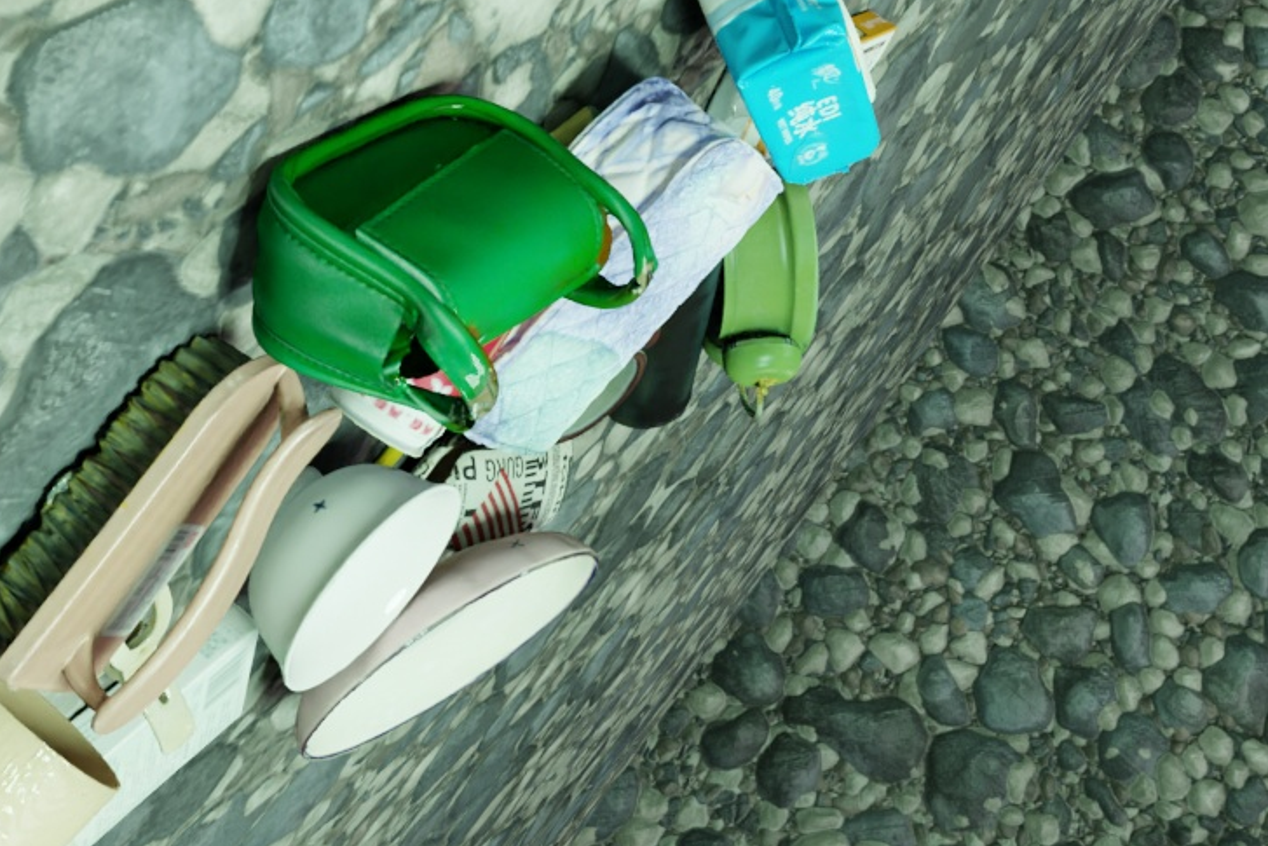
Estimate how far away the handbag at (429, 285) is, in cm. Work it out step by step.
Edge pixels: (253, 265), (657, 265)
Physical size ≈ 15.0 cm
Apparent size = 657 − 253 = 404 px
Focal length ≈ 1600 px
Distance = focal length × physical size ÷ apparent size = 1600 × 15.0 ÷ 404 = 59.4 cm
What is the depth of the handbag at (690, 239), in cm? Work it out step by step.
Edge pixels: (729, 133), (468, 437)
Physical size ≈ 19.4 cm
Apparent size = √((729 − 468)² + (437 − 133)²) = 401 px
Distance = focal length × physical size ÷ apparent size = 1600 × 19.4 ÷ 401 = 77.4 cm
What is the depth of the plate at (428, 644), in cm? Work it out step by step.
Edge pixels: (300, 753), (569, 535)
Physical size ≈ 19.1 cm
Apparent size = √((569 − 300)² + (753 − 535)²) = 346 px
Distance = focal length × physical size ÷ apparent size = 1600 × 19.1 ÷ 346 = 88.3 cm
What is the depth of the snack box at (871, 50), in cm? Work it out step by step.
Edge pixels: (740, 134), (894, 22)
Physical size ≈ 12.6 cm
Apparent size = √((894 − 740)² + (134 − 22)²) = 190 px
Distance = focal length × physical size ÷ apparent size = 1600 × 12.6 ÷ 190 = 106.1 cm
